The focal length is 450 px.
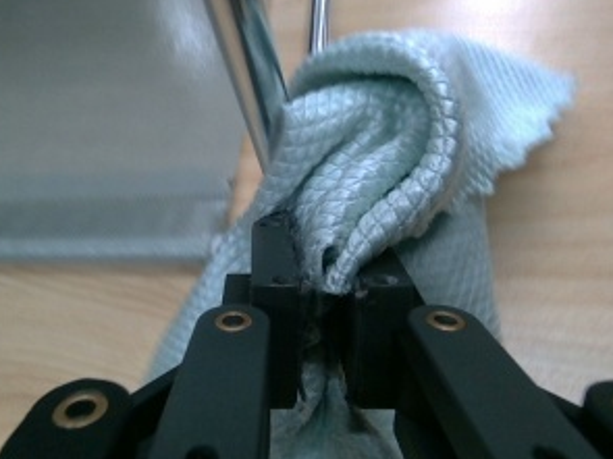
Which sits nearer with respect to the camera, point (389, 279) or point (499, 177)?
point (389, 279)

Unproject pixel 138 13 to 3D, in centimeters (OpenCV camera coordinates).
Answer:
(-9.5, -12.2, 24.6)

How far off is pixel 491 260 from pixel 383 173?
0.213ft

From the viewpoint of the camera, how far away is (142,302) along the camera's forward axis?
0.15 meters

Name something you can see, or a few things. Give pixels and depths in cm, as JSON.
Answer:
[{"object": "cloth", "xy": [387, 133], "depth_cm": 10.3}]

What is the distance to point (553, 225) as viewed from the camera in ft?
0.48

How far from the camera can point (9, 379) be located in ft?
0.45

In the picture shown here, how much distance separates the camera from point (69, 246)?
0.16 m

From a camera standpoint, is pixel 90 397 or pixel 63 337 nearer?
pixel 90 397

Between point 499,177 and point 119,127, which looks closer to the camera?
point 499,177

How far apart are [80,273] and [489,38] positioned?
0.631 ft

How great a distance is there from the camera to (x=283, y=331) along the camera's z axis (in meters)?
0.08

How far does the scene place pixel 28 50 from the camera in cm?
23.9

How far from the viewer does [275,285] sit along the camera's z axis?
0.255 ft

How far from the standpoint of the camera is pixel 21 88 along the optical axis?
0.22 metres

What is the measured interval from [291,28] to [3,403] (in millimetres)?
196

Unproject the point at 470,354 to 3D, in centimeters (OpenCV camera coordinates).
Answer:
(2.3, 1.8, 6.6)
